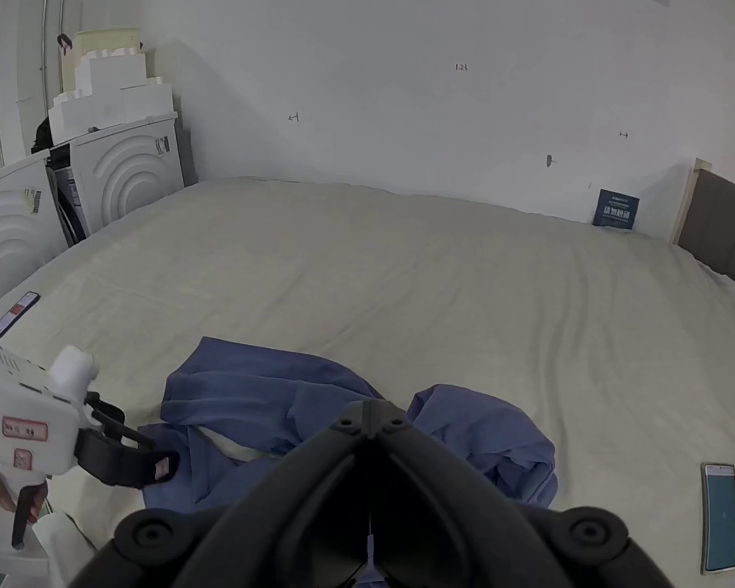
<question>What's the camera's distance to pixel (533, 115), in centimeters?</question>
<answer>approximately 85.6 cm</answer>
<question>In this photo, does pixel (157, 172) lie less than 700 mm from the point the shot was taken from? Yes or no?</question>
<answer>no</answer>
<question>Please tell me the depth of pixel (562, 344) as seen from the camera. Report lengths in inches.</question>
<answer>approximately 16.8 in</answer>
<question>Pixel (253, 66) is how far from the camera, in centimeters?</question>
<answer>approximately 103.7 cm</answer>
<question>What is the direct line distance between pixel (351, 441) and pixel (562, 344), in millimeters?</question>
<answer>approximately 461 mm</answer>
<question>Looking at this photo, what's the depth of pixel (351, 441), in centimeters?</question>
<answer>approximately 8.5 cm</answer>
